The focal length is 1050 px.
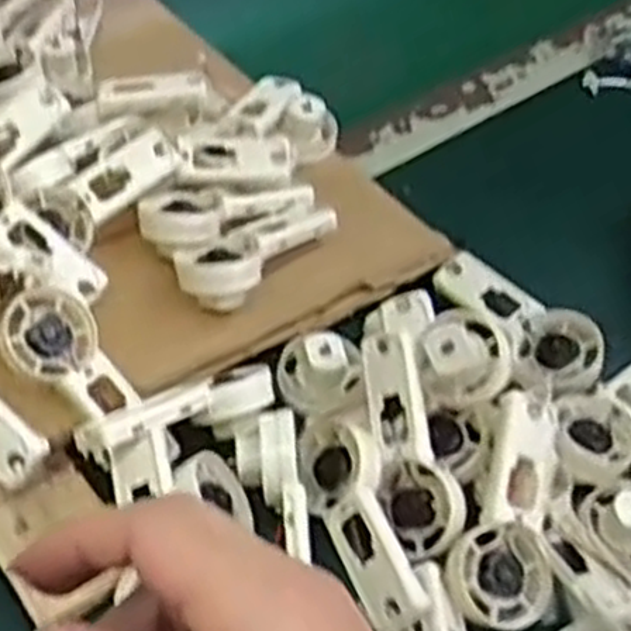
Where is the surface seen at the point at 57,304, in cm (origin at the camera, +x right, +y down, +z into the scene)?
(-11.0, -0.5, 44.1)

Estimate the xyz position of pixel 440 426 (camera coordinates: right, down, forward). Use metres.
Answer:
(0.053, 0.047, 0.454)

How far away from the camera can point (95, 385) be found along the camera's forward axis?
0.434 meters

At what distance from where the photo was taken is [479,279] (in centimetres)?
52.3

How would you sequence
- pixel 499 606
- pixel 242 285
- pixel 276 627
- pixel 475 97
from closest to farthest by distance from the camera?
pixel 276 627
pixel 499 606
pixel 242 285
pixel 475 97

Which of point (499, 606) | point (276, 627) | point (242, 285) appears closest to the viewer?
point (276, 627)

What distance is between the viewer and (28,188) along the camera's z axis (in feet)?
1.577

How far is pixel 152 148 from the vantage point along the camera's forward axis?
1.642 feet

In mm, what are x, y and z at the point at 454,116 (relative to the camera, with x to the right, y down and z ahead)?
(82, -118, 634)

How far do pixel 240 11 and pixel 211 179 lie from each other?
2.169 feet

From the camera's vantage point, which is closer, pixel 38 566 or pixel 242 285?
pixel 38 566

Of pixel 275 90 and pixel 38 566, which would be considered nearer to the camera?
pixel 38 566

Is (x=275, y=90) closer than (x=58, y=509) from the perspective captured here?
No

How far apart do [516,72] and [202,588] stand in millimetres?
479

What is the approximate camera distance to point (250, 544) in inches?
11.18

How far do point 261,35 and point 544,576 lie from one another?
808 millimetres

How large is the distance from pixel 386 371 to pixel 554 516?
3.58 inches

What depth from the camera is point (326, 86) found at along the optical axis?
41.92 inches

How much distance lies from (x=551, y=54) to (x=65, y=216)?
0.354 m

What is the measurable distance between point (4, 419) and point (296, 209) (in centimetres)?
18.5

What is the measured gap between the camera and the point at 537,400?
0.442m

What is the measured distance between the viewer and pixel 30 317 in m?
0.435

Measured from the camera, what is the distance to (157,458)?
1.343 feet
